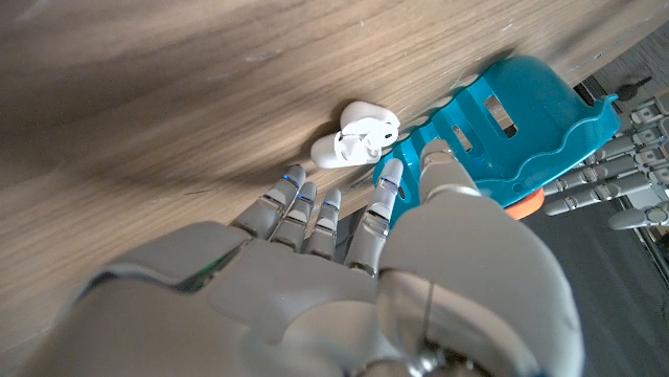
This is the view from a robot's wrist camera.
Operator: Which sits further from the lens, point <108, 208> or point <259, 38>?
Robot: point <108, 208>
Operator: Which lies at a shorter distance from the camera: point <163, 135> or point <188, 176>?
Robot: point <163, 135>
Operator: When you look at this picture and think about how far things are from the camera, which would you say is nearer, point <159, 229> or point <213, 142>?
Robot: point <213, 142>
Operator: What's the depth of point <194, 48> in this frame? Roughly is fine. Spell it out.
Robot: six centimetres
